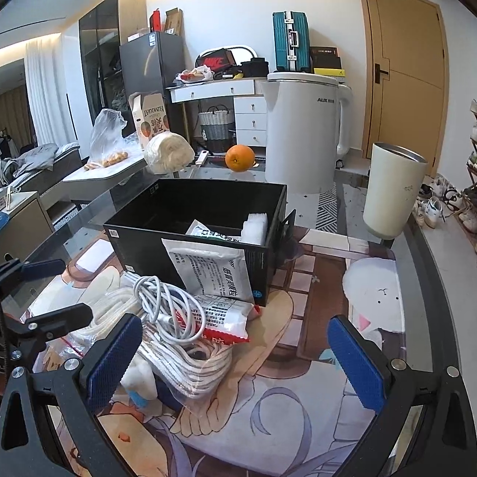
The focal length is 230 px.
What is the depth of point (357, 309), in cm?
19.9
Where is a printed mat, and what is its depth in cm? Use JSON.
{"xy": [298, 404], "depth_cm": 14.0}
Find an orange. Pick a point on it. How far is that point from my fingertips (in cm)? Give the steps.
Where the fingertips would meet: at (237, 316), depth ≈ 12.9 cm
Orange: at (240, 158), depth ≈ 44.9 cm
Forward = object depth − fingertip depth = 44.9 − 12.9 = 32.0 cm
Right of the fingertips ≈ 1.0 cm
Down from the fingertips ≈ -24.0 cm
Total distance = √(forward² + right² + down²) = √(32.0² + 1.0² + (-24.0)²) = 40.0 cm
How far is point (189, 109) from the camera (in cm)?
205.9
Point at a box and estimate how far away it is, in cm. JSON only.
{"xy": [195, 220], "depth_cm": 29.7}
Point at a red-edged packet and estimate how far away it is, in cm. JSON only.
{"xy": [225, 319], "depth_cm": 15.3}
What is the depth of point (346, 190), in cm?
40.6
